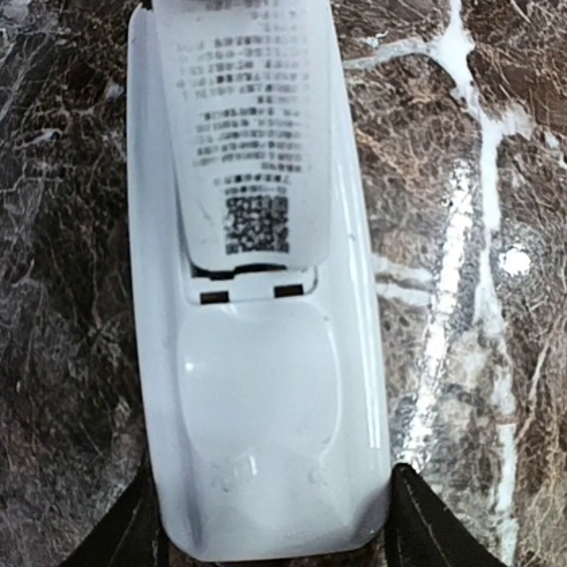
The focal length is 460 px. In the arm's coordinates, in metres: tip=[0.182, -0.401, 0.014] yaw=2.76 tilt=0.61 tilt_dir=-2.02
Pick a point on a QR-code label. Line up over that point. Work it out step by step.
QR-code label: at (258, 219)
Where the gripper would land: (277, 490)
Gap right in the image ≈ -0.003 m
Gap up in the image ≈ 0.053 m
Image right, in the arm's axes = (cos(yaw), sin(yaw)) = (cos(2.76), sin(2.76)) = (-0.928, 0.372)
Image up, in the arm's axes = (-sin(yaw), cos(yaw)) = (-0.372, -0.928)
Move = gap right · image right + gap up · image up = -0.003 · (-0.928, 0.372) + 0.053 · (-0.372, -0.928) = (-0.017, -0.050) m
Target = tip + move = (0.182, -0.401) + (-0.017, -0.050) = (0.165, -0.451) m
Distance to move = √((-0.017)² + (-0.050)²) = 0.053 m
Lined up to begin with (within 0.02 m)? 0.053 ≥ 0.02, so no
